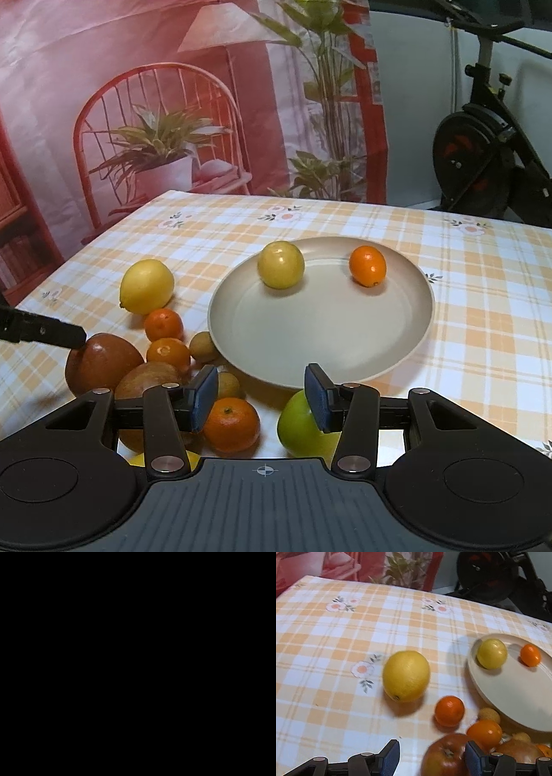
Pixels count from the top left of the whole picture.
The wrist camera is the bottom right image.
1. What's the difference between how far the spot at (286, 650) is and how far the red apple at (444, 767) is from the camera?
5.5 in.
2. Determine whether the spot at (276, 601) is located at a distance greater than 7 in from the camera. (yes/no)
Yes.
3. What distance is there between the spot at (456, 717) and the red apple at (444, 767)?
3.2 in.
4. Depth check: which is nearer the camera, the spot at (388, 599) or the spot at (456, 717)?
The spot at (456, 717).
